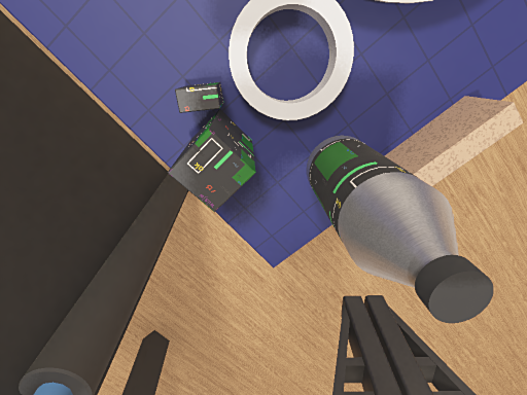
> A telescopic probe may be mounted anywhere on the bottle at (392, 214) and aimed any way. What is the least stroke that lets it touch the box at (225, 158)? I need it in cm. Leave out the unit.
6.1
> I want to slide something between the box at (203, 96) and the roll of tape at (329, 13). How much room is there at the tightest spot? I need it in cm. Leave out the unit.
1.3
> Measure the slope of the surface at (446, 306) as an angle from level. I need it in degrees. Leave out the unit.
0
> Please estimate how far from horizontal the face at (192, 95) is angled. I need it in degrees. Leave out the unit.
0
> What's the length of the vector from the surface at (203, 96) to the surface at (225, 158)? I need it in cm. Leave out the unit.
6.8
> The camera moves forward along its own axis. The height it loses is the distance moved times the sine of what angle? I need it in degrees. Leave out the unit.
67
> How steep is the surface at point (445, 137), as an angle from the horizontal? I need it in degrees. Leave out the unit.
90
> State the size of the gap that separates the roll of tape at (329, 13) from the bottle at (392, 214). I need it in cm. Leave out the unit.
3.3
